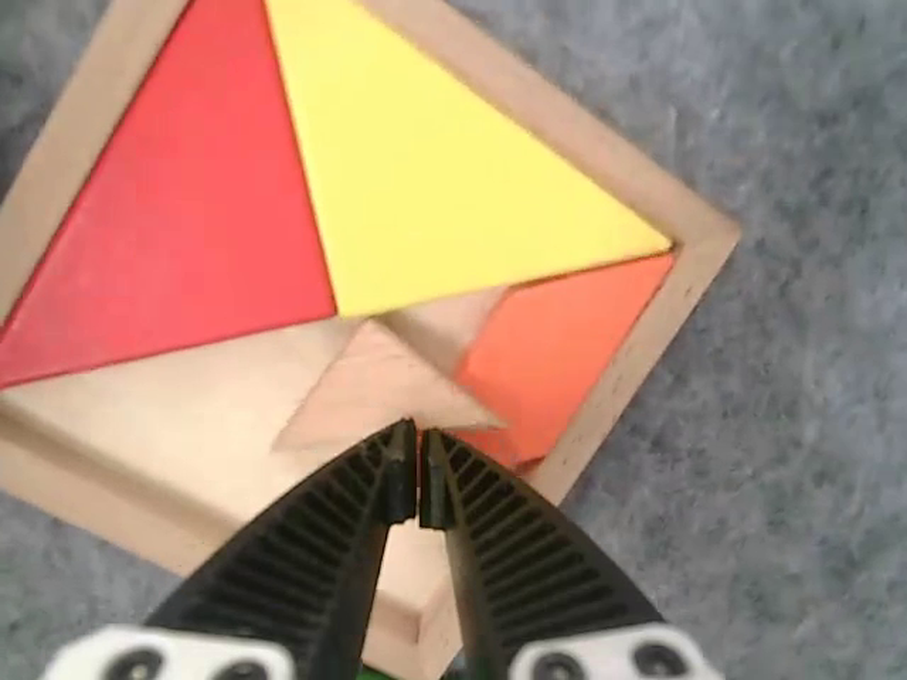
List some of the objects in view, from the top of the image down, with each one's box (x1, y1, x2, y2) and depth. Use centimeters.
yellow triangle block: [266, 0, 670, 316]; 12.5 cm
red triangle block: [0, 0, 336, 387]; 12.0 cm
wooden puzzle tray: [0, 0, 738, 680]; 12.2 cm
orange parallelogram block: [456, 254, 673, 466]; 13.2 cm

